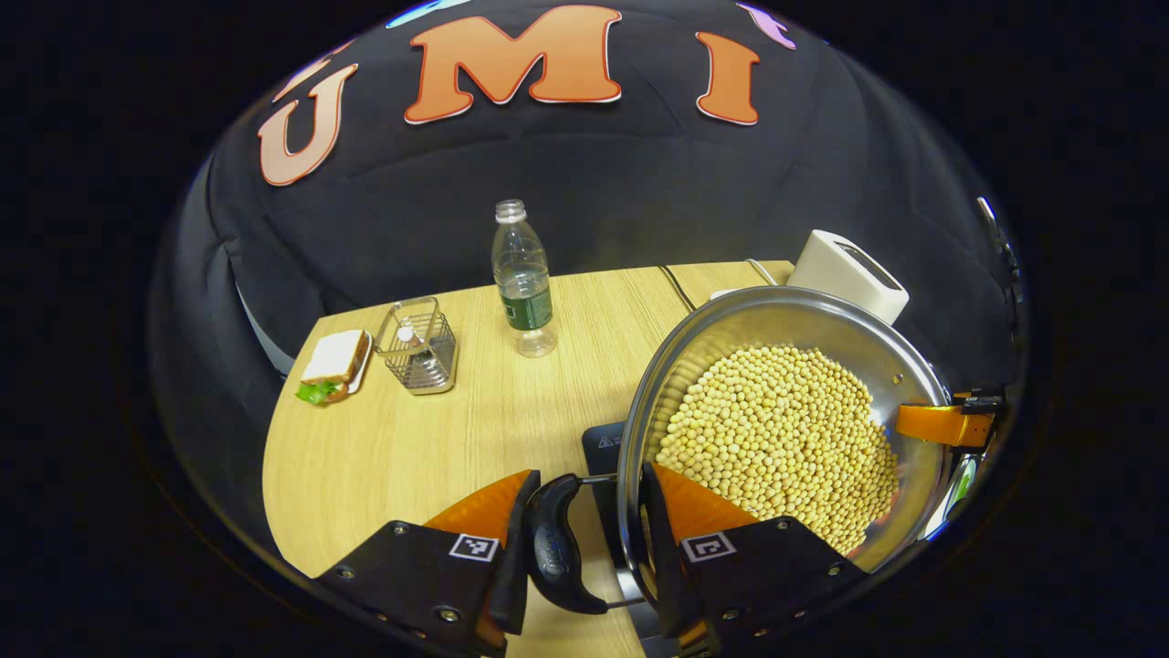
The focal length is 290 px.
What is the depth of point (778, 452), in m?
0.16
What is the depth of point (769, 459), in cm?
15.5
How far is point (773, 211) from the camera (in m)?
0.48
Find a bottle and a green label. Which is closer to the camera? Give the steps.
Bottle: pixel (517, 249), depth: about 26.1 cm
Green label: pixel (530, 312), depth: about 31.8 cm
Depths: 26.1 < 31.8
Closer: bottle
